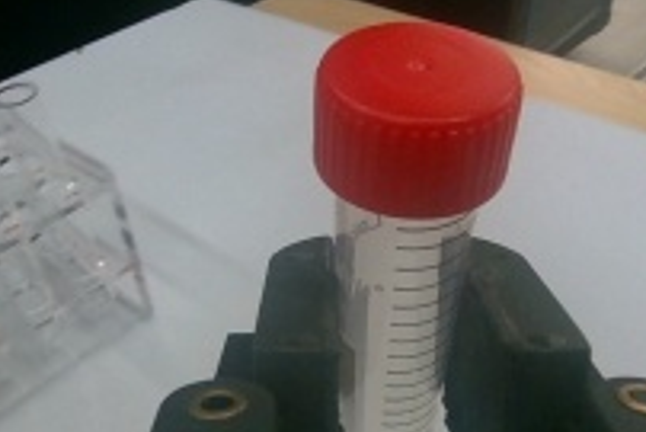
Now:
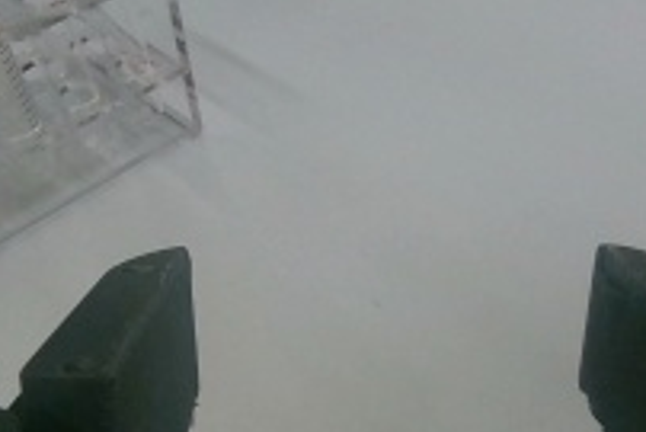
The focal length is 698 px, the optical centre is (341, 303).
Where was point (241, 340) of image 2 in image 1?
out of view
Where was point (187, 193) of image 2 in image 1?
[140, 381]
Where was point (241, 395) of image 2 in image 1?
out of view
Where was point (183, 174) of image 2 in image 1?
[137, 360]
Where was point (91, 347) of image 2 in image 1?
on the gripper
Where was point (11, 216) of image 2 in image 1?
out of view
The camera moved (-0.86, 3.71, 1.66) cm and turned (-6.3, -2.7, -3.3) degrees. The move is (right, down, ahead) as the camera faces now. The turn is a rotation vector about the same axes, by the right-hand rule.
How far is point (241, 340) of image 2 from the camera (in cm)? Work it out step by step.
Same point in image 1: out of view, so can't triangulate
Depth by eye ≈ 21.7 cm
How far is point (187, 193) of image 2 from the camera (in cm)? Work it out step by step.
Same point in image 1: (140, 381)
Lens distortion: small
With the camera's turn undone = (140, 381) rotated by (6.3, 2.7, 3.3) degrees = (174, 293)
Shift in y = 293 - 193 = 100 px
Pixels from centre = 293 - 303 = -10 px
Depth = (focal length × move down - pixels from centre × move ahead) / shift = (698 × 3.71 - (-10) × 1.66) / 100 = (2589.58 - (-16.6)) / 100 = 2606.18 / 100 = 26.1 cm
